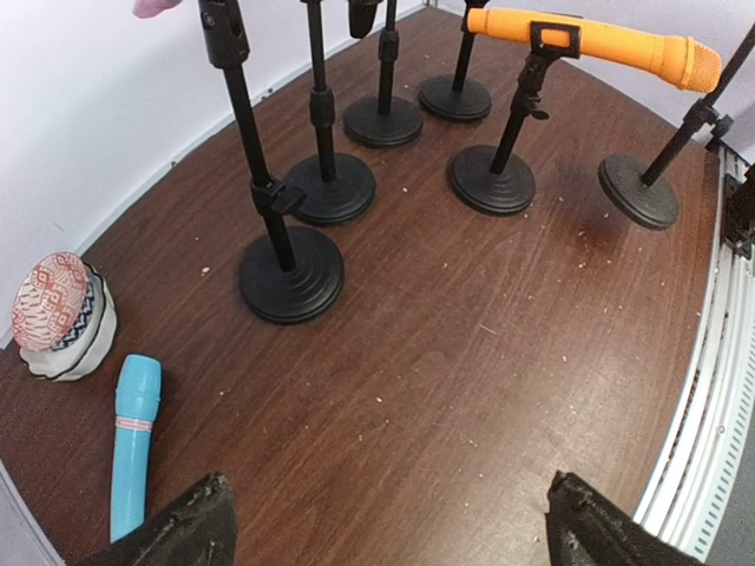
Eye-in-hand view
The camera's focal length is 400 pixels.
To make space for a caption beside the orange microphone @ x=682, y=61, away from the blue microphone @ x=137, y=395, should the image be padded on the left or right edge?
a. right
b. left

a

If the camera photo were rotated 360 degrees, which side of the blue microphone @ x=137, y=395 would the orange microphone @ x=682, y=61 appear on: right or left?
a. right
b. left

a

